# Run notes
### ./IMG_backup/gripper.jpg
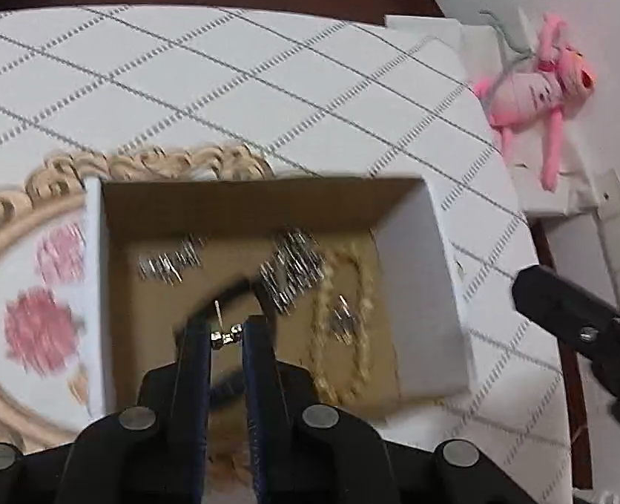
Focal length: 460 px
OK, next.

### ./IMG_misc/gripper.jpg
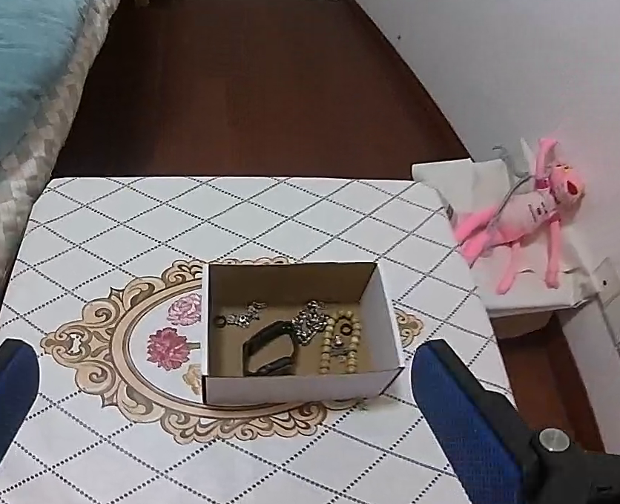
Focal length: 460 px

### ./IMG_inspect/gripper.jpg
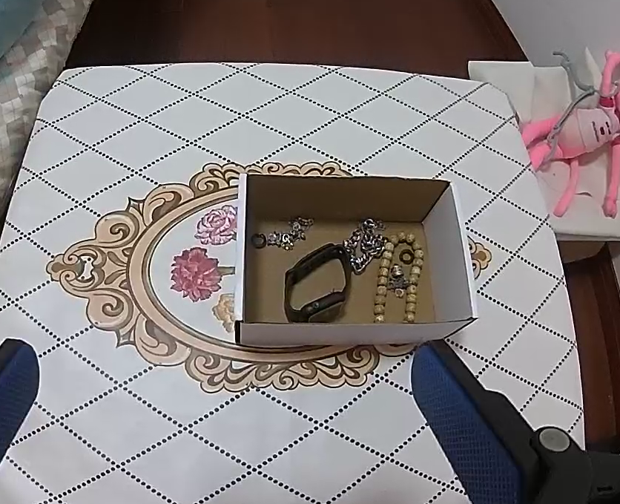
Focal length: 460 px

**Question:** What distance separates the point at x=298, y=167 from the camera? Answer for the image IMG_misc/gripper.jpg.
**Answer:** The range from the camera to the point at x=298, y=167 is 1308 millimetres.

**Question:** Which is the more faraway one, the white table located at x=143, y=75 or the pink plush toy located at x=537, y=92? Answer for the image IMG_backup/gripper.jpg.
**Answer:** Of the white table located at x=143, y=75 and the pink plush toy located at x=537, y=92, the more distant from the viewpoint is the pink plush toy.

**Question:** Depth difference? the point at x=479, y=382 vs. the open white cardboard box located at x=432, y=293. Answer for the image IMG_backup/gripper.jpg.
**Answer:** The distance from the camera to the point at x=479, y=382 exceeds that to the open white cardboard box located at x=432, y=293 by 53 millimetres.

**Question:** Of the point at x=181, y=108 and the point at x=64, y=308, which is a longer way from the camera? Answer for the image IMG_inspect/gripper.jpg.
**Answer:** Between the point at x=64, y=308 and the point at x=181, y=108, the one that lies farther from the camera is the point at x=181, y=108.

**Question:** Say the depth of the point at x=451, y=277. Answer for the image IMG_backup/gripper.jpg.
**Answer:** The photo places the point at x=451, y=277 at a depth of 229 millimetres.

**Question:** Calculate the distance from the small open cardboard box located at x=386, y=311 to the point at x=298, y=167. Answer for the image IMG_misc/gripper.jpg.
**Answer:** Taking depth into account, the small open cardboard box located at x=386, y=311 and the point at x=298, y=167 are 931 millimetres apart.

